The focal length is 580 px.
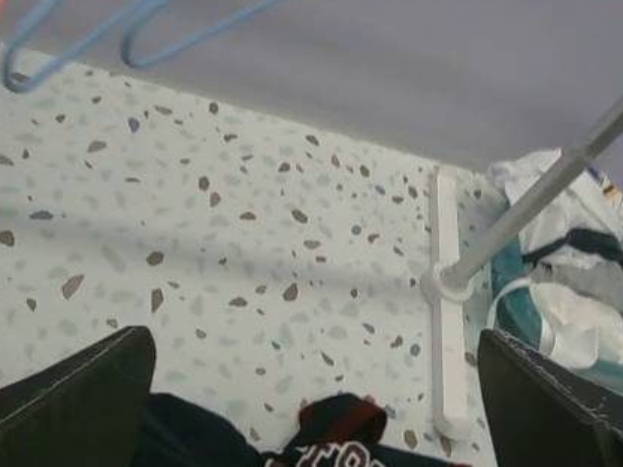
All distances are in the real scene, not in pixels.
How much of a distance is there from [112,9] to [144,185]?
0.217 metres

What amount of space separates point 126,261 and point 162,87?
0.248 m

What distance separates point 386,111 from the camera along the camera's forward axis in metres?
0.801

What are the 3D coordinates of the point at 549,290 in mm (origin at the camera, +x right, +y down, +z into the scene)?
(295, 70, 703)

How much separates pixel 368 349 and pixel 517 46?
1.374 feet

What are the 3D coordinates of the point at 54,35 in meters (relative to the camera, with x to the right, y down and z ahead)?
(-0.296, -0.229, 0.692)

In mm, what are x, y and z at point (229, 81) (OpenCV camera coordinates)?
(-104, -194, 754)

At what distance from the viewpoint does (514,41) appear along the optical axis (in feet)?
2.310

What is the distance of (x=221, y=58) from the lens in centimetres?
73.2

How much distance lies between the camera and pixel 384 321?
63.6 centimetres

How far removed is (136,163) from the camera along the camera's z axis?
2.088 ft

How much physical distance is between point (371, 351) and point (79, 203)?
329mm

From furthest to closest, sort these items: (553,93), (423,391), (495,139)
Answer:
(495,139) → (553,93) → (423,391)

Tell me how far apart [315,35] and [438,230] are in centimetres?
28.2

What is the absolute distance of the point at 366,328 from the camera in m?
0.623

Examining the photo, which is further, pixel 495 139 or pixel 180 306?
pixel 495 139

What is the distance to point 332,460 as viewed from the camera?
48.7cm

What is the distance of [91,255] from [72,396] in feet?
1.585

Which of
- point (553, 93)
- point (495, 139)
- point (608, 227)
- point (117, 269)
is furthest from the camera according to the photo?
point (495, 139)

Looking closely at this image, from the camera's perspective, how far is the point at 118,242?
0.576m

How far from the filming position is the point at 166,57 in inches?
27.90

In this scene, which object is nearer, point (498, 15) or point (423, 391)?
point (423, 391)

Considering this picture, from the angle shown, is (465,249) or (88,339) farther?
(465,249)
